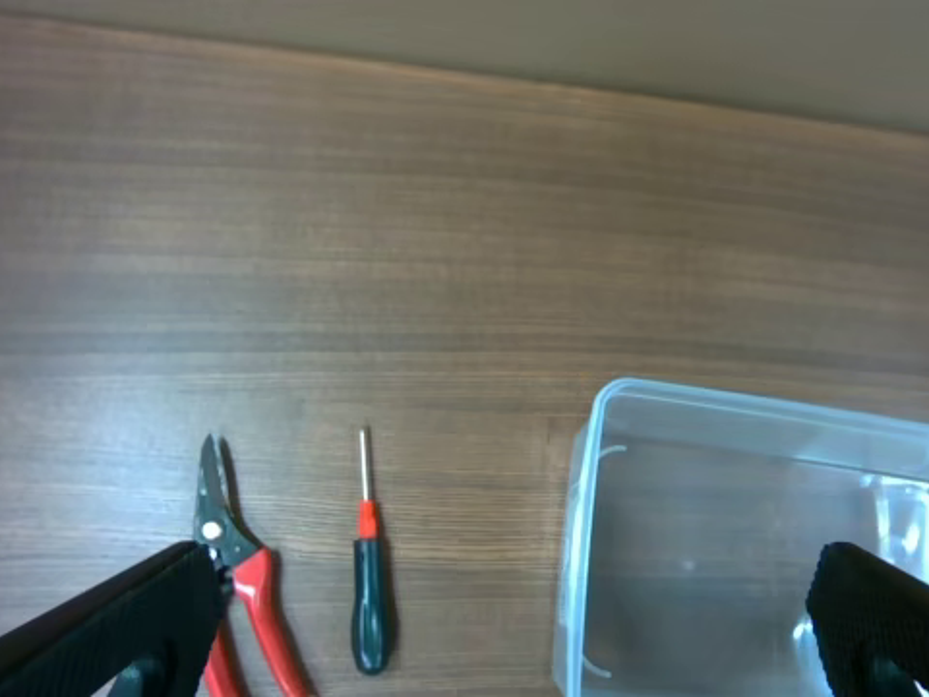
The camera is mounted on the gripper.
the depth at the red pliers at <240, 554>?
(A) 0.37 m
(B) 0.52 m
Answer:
A
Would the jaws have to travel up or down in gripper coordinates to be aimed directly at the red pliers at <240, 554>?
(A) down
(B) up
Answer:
A
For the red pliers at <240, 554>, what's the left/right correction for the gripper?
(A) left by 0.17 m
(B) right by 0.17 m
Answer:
A
